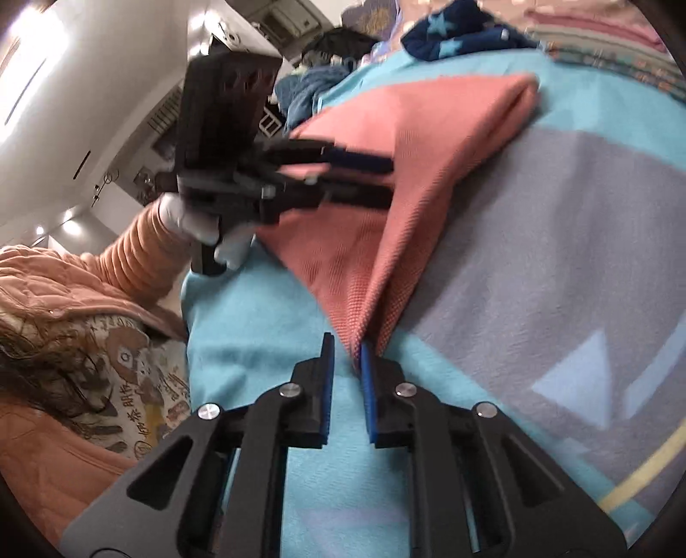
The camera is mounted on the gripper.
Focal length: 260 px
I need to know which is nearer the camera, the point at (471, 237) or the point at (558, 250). point at (558, 250)
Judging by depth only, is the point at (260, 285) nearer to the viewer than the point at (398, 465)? No
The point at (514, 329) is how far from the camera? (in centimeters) 9.4
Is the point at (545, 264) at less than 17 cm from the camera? Yes
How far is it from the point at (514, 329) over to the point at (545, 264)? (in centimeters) 3.6
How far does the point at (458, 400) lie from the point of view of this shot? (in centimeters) 9.3
